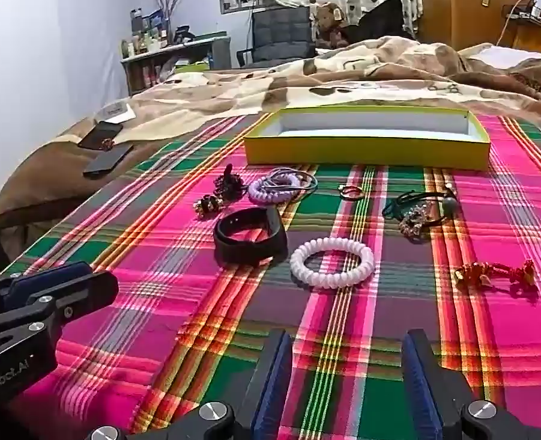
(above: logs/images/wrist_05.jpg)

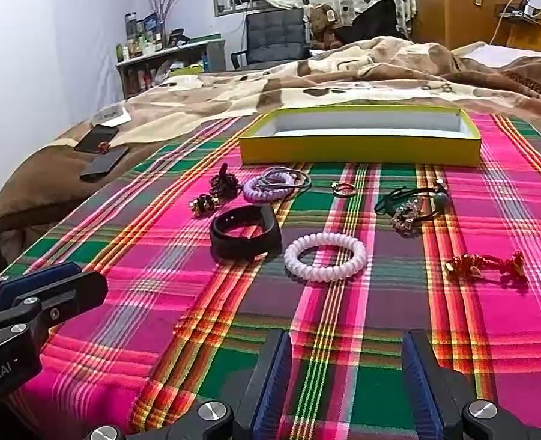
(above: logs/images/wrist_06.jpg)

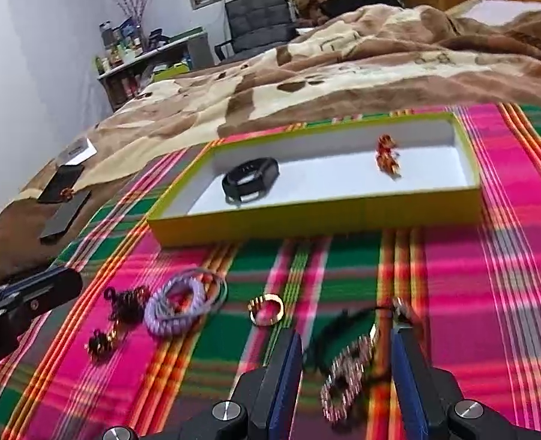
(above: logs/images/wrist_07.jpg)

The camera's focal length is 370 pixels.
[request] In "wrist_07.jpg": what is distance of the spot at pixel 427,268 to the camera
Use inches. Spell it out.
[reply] Nine inches
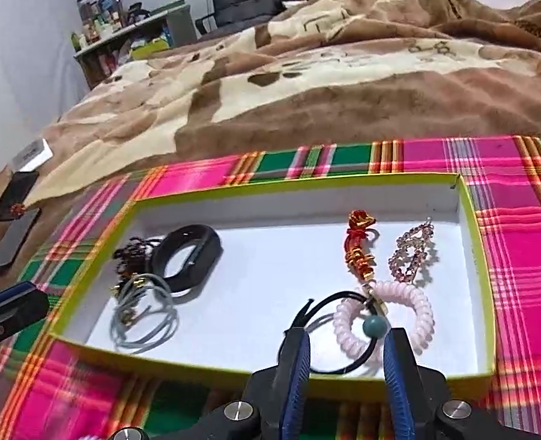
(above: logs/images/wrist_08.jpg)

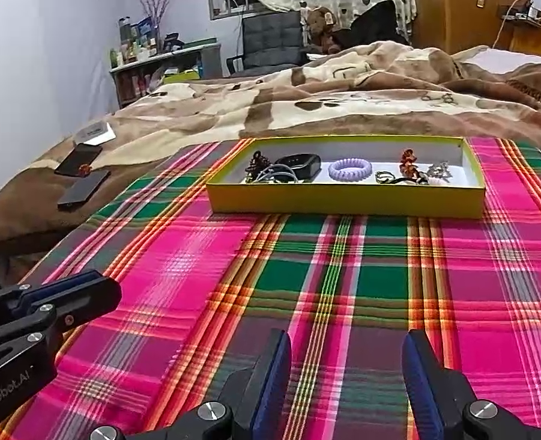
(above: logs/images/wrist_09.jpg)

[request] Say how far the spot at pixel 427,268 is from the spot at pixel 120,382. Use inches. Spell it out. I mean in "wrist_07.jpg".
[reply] Nine inches
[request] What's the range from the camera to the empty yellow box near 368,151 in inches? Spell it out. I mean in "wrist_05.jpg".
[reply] Fifteen inches
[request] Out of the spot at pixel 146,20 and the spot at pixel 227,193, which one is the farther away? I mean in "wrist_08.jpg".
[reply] The spot at pixel 146,20
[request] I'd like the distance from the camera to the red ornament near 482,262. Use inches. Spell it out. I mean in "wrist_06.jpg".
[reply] Eight inches
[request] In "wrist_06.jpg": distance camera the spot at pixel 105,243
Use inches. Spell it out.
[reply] Thirteen inches
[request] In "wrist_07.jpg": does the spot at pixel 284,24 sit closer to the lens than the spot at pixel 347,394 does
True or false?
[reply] False
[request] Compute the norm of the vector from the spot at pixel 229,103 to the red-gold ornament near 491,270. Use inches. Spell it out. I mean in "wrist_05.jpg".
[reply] Thirty-six inches
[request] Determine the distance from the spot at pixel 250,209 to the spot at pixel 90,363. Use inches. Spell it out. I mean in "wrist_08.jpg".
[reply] Seven inches
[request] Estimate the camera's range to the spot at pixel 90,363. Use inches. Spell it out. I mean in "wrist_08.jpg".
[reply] Nine inches
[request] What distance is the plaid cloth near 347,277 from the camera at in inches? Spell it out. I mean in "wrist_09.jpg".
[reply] Eleven inches
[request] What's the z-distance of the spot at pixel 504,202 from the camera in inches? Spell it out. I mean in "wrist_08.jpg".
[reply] Nine inches
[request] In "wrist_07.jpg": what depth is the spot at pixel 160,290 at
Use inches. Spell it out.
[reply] Ten inches
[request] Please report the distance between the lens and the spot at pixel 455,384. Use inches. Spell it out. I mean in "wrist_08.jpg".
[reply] Five inches
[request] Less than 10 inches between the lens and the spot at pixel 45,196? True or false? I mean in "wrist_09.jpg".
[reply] False
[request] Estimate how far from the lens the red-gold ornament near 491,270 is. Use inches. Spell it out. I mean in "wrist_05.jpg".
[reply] Eight inches
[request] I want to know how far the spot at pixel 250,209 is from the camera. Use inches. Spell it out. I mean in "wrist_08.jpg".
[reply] Twelve inches
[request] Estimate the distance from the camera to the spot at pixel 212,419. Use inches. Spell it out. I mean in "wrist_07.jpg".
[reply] Three inches
